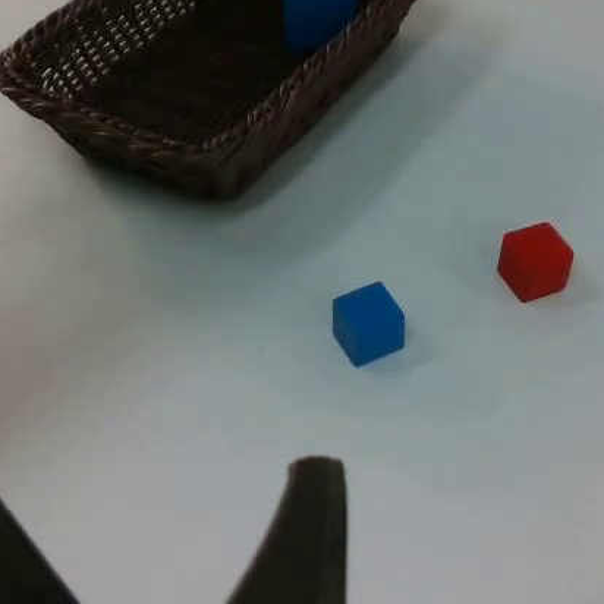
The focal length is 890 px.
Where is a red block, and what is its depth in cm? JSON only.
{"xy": [534, 266], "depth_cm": 48.3}
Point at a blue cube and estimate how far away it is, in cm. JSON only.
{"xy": [368, 324], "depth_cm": 46.0}
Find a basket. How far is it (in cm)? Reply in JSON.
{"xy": [166, 72], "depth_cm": 64.5}
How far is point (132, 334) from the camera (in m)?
0.493
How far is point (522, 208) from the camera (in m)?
0.551
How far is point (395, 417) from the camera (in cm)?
45.2
